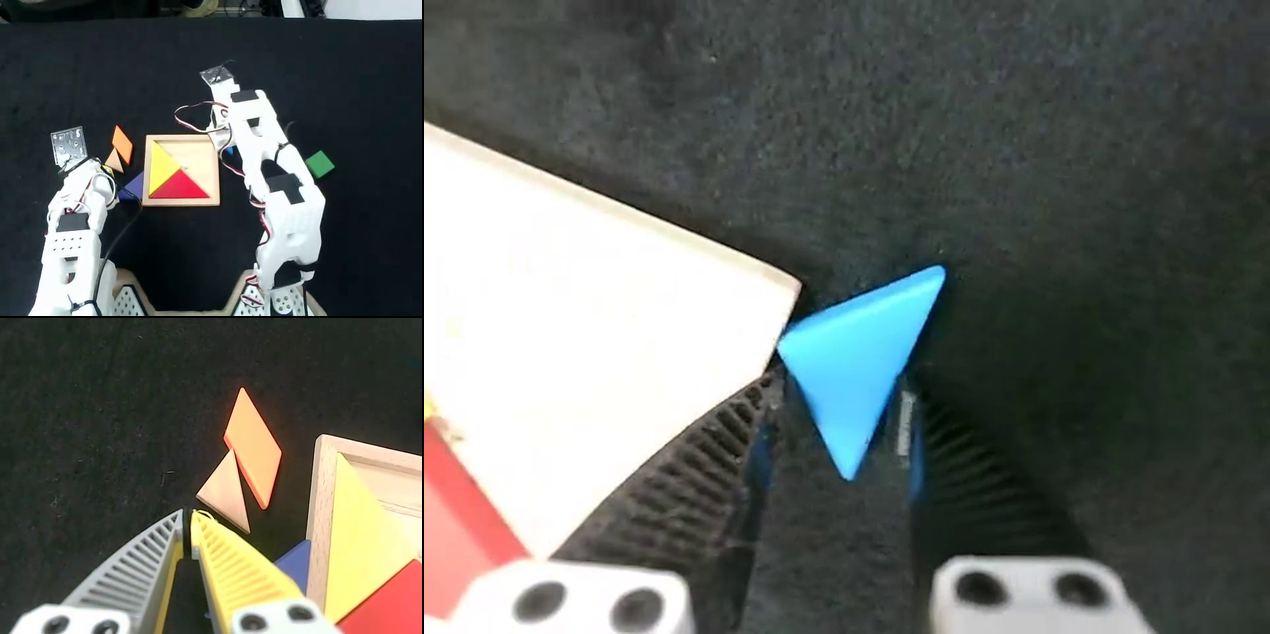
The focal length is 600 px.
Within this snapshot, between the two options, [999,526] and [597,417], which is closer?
[999,526]

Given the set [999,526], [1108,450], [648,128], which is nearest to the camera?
[999,526]

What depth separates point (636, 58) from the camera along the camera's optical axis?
0.11m

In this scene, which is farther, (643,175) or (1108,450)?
(1108,450)

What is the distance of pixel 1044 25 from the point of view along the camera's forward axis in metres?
0.10

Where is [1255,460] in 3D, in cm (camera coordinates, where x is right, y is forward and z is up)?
(9.3, 13.4, -3.4)

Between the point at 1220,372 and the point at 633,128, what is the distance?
127mm

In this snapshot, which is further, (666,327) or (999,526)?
(666,327)

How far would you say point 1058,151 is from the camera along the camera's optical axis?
111 millimetres

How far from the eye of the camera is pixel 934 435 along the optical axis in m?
0.11

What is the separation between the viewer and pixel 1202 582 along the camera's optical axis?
0.481 feet

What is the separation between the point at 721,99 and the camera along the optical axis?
0.355 ft

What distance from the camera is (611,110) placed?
0.357 ft

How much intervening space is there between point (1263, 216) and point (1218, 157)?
0.02 m

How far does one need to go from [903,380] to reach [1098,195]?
51 millimetres

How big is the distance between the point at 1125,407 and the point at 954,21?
3.38 inches

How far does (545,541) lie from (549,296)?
2.41 inches

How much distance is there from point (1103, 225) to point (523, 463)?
0.431 feet

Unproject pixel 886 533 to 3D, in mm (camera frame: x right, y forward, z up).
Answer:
(11, 142, -53)

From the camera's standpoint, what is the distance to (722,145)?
11.1 cm

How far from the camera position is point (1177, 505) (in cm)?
13.8

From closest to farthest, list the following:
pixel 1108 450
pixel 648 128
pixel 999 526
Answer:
1. pixel 999 526
2. pixel 648 128
3. pixel 1108 450

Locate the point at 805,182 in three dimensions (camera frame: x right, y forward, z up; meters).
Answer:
(-0.006, 0.113, 0.024)
